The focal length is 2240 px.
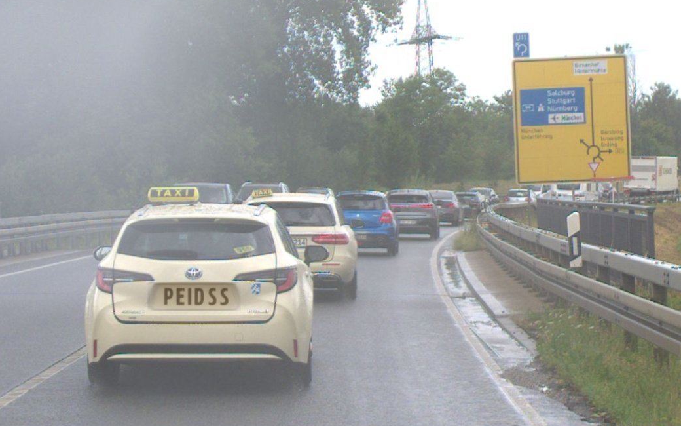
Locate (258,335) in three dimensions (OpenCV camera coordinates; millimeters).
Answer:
(-602, 892, 16490)

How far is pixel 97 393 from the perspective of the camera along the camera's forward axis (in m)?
16.9

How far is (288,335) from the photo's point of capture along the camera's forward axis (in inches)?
651

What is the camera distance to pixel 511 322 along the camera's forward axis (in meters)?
26.1

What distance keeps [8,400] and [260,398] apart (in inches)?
76.1

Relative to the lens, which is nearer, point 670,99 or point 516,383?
point 516,383

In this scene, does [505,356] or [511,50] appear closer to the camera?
[505,356]

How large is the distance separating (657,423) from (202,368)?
3.70 metres

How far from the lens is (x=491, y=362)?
66.9ft

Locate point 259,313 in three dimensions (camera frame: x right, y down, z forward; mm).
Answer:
(-598, 736, 16539)

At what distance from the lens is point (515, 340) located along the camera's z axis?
2324 centimetres

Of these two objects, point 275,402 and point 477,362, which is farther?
point 477,362

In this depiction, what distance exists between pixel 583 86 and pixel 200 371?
212 ft

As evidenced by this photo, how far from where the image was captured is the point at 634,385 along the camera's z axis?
676 inches

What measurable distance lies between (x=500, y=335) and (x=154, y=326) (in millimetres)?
8132

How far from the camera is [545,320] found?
2490 cm

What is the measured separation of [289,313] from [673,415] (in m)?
3.24

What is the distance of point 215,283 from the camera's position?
54.1ft

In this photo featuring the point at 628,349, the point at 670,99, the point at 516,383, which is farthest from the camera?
the point at 670,99

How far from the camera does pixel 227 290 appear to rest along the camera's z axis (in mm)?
16495

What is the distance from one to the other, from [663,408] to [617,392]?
0.76 m

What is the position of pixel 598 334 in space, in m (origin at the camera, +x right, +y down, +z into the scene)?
(2.45, 1.15, 21.46)

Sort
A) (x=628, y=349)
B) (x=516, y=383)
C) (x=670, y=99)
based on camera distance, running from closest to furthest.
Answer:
(x=516, y=383)
(x=628, y=349)
(x=670, y=99)
